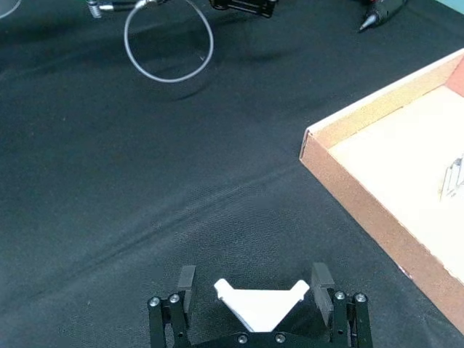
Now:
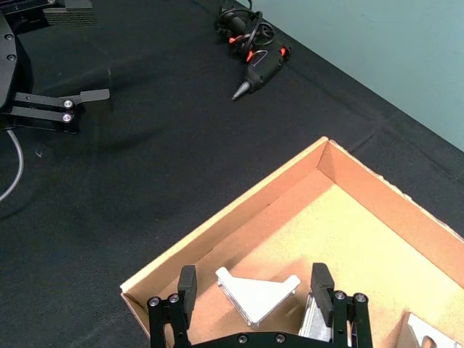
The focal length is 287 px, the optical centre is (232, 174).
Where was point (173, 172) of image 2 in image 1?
[314, 78]
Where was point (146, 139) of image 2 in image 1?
[287, 54]
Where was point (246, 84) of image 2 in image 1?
[373, 16]
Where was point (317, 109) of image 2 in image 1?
[439, 43]
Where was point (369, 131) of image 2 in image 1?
out of view
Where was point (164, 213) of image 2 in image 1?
[312, 105]
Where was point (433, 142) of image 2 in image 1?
out of view
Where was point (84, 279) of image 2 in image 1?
[254, 141]
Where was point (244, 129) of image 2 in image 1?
[371, 54]
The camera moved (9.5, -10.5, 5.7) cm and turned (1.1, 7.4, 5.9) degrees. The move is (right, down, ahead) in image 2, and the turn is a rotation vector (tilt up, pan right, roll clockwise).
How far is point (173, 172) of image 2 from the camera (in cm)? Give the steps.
In image 1: (314, 78)
Lens distortion: small
With the camera's turn undone = (314, 78) rotated by (-1.1, -7.4, -5.9) degrees = (265, 81)
Parallax in x = 265 - 173 = 92 px
Pixels from centre = 265 - 232 = 33 px
Depth = (focal length * move right - pixels from centre * move ahead) / parallax = (287 * 9.5 - 33 * 5.7) / 92 = (2726.5 - 188.1) / 92 = 2538.4 / 92 = 27.6 cm
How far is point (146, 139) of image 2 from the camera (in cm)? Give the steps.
In image 1: (287, 54)
Lens distortion: small
With the camera's turn undone = (287, 54) rotated by (-1.1, -7.4, -5.9) degrees = (237, 59)
Parallax in x = 237 - 146 = 91 px
Pixels from centre = 237 - 232 = 5 px
Depth = (focal length * move right - pixels from centre * move ahead) / parallax = (287 * 9.5 - 5 * 5.7) / 91 = (2726.5 - 28.5) / 91 = 2698 / 91 = 29.6 cm
